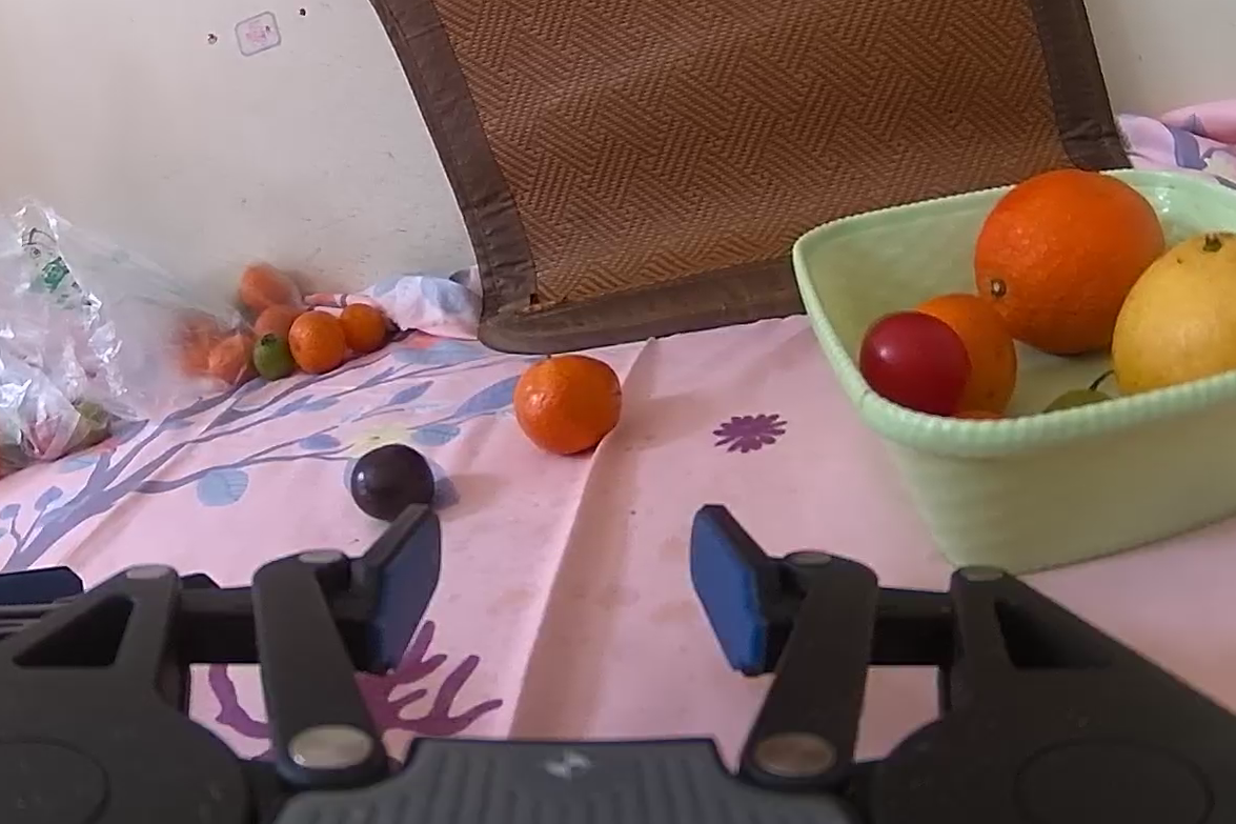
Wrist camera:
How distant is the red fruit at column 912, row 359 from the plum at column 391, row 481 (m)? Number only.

0.172

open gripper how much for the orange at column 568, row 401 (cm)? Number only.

3.9

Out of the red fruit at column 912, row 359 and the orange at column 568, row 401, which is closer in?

red fruit

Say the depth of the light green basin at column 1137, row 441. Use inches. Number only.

5.1

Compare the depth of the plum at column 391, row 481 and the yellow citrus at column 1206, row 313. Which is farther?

plum

